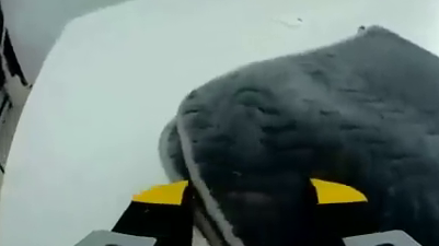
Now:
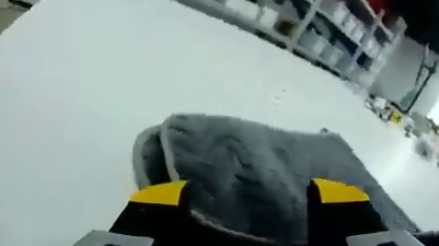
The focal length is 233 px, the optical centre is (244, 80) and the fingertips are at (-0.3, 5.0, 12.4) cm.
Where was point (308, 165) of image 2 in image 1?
[350, 75]
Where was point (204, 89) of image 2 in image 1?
[217, 52]
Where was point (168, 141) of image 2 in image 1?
[184, 130]
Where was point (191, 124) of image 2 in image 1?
[200, 98]
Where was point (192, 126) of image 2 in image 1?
[201, 100]
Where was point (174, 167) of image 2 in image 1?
[191, 157]
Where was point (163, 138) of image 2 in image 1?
[180, 128]
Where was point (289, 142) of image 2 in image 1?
[324, 60]
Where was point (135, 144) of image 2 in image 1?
[160, 146]
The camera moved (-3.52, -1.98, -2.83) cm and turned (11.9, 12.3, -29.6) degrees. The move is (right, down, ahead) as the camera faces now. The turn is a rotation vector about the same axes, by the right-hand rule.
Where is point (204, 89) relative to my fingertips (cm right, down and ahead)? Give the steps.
In image 1: (217, 52)
Lens distortion: small
With the camera's turn undone = (217, 52) rotated by (-11.9, -12.3, 29.6) degrees = (173, 75)
Parallax in x = 173 - 204 = -31 px
Pixels from centre = 173 - 244 = -71 px
Depth = (focal length · move right - pixels from centre · move ahead) / parallax = (233 · (-3.52) - (-71) · (-2.83)) / (-31) = (-820.16 - 200.93) / (-31) = -1021.09 / (-31) = 32.9 cm
Right of the camera = (x - centre x) · depth / focal length = (204 - 244) · 32.9 / 233 = -5.6 cm
Down from the camera = (y - centre y) · depth / focal length = (89 - 80) · 32.9 / 233 = 1.3 cm
From the fingertips = (right, down, depth) - fingertips = (-5.6, 1.3, 32.9) - (-0.3, 5.0, 12.4) = (-5.3, -3.7, 20.5) cm
If I closed now, would that point be between the fingertips? no
